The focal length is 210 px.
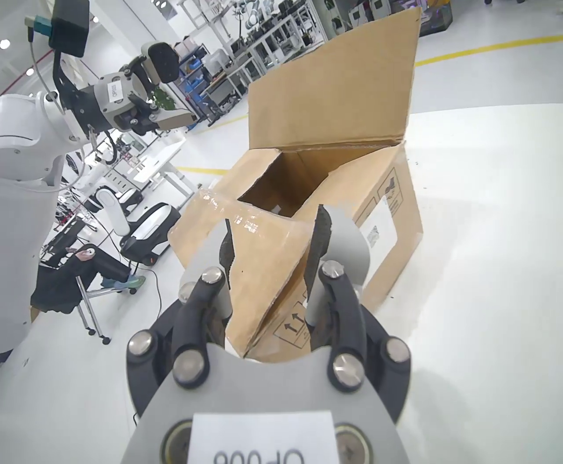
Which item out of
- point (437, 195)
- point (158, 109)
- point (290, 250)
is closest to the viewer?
point (290, 250)

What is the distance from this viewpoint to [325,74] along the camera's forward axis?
25.8 centimetres

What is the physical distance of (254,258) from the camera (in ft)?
0.658

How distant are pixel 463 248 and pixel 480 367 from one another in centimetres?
13.2

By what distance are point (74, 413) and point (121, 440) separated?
76.0cm

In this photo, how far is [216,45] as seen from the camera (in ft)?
15.052

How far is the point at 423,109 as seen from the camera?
1301 mm

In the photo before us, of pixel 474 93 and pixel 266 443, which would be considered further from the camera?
pixel 474 93

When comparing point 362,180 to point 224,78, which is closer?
point 362,180

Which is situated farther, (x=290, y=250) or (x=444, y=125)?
(x=444, y=125)

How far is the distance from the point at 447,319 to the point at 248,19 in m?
5.389

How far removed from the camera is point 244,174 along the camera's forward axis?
352 mm

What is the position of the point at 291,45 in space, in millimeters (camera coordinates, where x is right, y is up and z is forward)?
(367, 3703, 4223)

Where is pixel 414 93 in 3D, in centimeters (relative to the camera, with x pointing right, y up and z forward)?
(101.8, 94.3, 144.5)

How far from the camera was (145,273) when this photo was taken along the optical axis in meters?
2.189

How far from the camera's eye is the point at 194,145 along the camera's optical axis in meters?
4.643

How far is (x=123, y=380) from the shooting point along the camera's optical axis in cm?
137.7

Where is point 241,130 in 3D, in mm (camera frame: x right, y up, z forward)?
(-534, 1485, 3349)

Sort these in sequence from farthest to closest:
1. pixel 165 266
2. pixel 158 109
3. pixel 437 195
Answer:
pixel 165 266 → pixel 437 195 → pixel 158 109

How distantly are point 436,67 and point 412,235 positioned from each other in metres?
2.034

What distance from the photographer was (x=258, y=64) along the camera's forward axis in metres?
4.215

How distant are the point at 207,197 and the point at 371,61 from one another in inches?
11.06

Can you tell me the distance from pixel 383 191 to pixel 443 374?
0.631 ft
